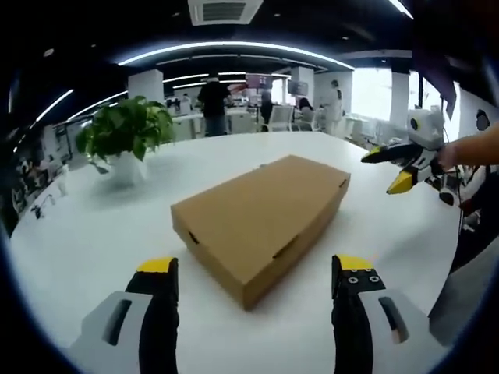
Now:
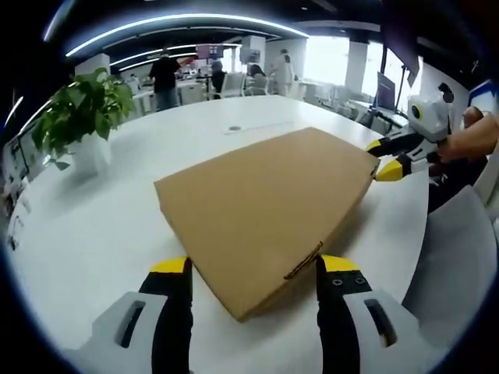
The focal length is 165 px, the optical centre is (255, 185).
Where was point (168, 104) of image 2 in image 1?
[216, 130]
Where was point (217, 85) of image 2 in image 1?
[265, 116]
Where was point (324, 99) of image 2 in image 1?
[370, 136]
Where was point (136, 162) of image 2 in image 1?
[168, 185]
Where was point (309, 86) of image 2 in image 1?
[355, 122]
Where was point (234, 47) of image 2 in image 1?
[284, 78]
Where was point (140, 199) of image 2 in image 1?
[161, 220]
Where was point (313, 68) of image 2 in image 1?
[359, 102]
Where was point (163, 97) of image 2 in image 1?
[211, 123]
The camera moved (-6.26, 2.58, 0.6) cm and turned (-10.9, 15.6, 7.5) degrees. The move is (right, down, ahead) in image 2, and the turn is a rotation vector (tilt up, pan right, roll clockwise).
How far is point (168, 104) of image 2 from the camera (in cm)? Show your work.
In image 1: (216, 130)
Lens distortion: too large to triangulate
Depth by eye ≈ 220.5 cm
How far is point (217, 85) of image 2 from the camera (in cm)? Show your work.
In image 1: (265, 116)
Lens distortion: too large to triangulate
Depth by eye ≈ 230.2 cm
